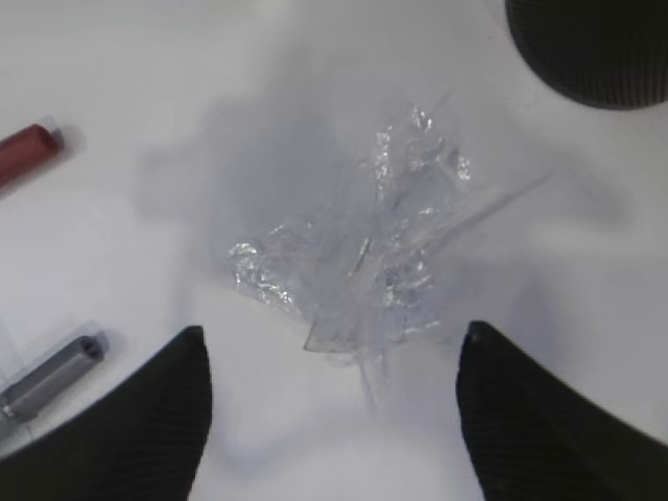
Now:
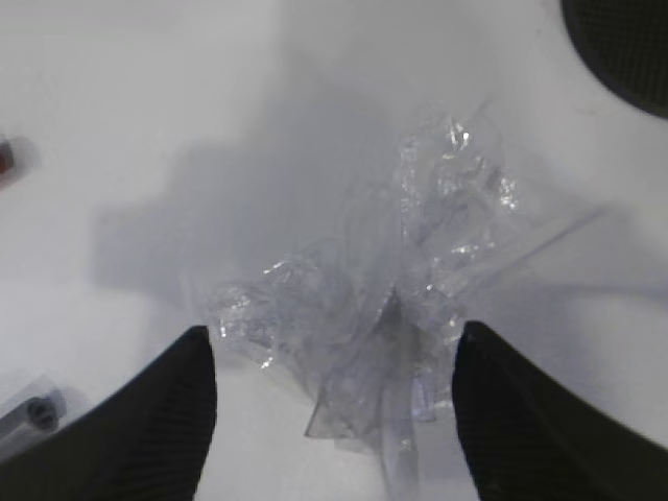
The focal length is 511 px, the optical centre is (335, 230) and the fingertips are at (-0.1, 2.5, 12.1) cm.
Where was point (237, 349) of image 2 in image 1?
[249, 292]
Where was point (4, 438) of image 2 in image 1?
[61, 368]
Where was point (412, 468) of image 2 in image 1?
[386, 375]
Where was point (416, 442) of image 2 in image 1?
[389, 357]
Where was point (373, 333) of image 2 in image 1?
[354, 275]
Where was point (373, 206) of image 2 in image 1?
[354, 175]
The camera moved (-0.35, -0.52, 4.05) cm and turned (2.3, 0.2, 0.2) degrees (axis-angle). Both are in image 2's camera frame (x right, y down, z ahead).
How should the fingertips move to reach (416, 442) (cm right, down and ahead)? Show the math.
In image 1: (389, 357)
Lens distortion: small
Without the rotation = (389, 357) rotated by (-2.3, -0.2, -0.2) degrees = (388, 379)
Parallax in y = 379 - 442 = -63 px
Pixels from centre = 379 - 230 = 149 px
Depth = (focal length · move down - pixels from centre · move ahead) / parallax = (511 · (-0.52) - 149 · 4.05) / (-63) = (-265.72 - 603.45) / (-63) = -869.17 / (-63) = 13.8 cm
Right of the camera = (x - centre x) · depth / focal length = (416 - 335) · 13.8 / 511 = 2.2 cm
Down from the camera = (y - centre y) · depth / focal length = (442 - 230) · 13.8 / 511 = 5.7 cm
Offset = (right, down, depth) - fingertips = (2.2, 5.7, 13.8) - (-0.1, 2.5, 12.1) = (2.3, 3.2, 1.7) cm
Is that point where the fingertips would close? no
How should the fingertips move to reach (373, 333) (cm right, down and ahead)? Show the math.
In image 1: (354, 275)
Lens distortion: small
Without the rotation = (354, 275) rotated by (-2.3, -0.2, -0.2) degrees = (352, 296)
Parallax in y = 296 - 333 = -37 px
Pixels from centre = 296 - 230 = 66 px
Depth = (focal length · move down - pixels from centre · move ahead) / parallax = (511 · (-0.52) - 66 · 4.05) / (-37) = (-265.72 - 267.3) / (-37) = -533.02 / (-37) = 14.4 cm
Right of the camera = (x - centre x) · depth / focal length = (373 - 335) · 14.4 / 511 = 1.1 cm
Down from the camera = (y - centre y) · depth / focal length = (333 - 230) · 14.4 / 511 = 2.9 cm
Offset = (right, down, depth) - fingertips = (1.1, 2.9, 14.4) - (-0.1, 2.5, 12.1) = (1.2, 0.4, 2.3) cm
Is that point where the fingertips would close? no
